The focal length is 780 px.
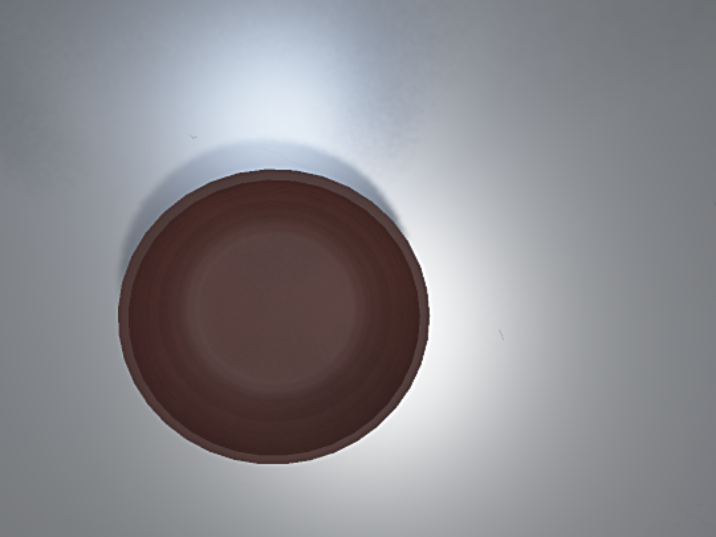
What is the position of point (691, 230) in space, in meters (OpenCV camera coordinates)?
(0.107, -0.012, 0.253)

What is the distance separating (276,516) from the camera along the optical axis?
0.867 feet

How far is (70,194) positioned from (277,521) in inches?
5.05

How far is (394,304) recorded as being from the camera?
23.8 centimetres

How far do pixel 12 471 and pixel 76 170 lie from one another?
102mm

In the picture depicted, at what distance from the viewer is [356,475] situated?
0.263 m

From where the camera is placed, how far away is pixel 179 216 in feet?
0.716

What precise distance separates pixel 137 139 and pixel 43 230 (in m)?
0.040

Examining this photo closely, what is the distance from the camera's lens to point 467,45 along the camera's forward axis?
0.231 meters

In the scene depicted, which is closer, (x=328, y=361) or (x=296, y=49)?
(x=296, y=49)

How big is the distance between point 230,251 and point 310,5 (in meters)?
0.075

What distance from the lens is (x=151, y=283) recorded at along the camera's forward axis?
227mm

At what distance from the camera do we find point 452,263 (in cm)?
24.8

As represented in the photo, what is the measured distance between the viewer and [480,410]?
10.30 inches

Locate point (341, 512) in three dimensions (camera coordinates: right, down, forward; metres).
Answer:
(-0.006, 0.084, 0.266)

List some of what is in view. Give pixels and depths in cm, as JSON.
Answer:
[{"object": "bowl", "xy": [273, 316], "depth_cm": 24.2}]

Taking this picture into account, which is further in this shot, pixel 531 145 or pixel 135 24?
pixel 531 145
